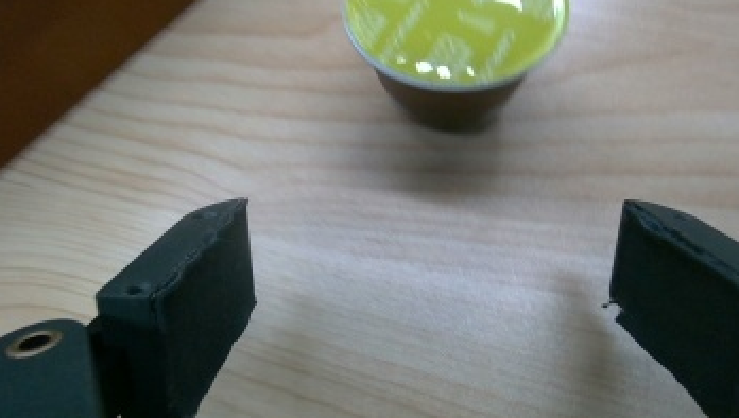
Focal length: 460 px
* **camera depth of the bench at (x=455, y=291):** 11.4 centimetres
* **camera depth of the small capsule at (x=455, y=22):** 10.4 centimetres
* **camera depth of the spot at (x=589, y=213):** 11.9 centimetres
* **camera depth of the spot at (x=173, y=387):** 6.5 centimetres
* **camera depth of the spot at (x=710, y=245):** 6.8 centimetres
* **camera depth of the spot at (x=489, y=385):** 10.4 centimetres
